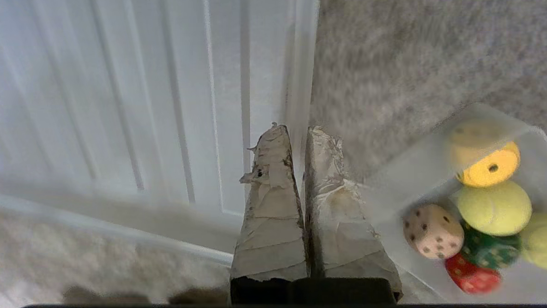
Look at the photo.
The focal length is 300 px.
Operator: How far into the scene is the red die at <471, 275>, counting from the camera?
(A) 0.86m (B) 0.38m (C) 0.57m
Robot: B
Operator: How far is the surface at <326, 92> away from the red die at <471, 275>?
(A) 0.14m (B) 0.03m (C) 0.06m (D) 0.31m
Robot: D
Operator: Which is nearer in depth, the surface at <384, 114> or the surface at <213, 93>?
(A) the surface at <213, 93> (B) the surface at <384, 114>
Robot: A
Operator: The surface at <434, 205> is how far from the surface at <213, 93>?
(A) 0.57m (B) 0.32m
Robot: B
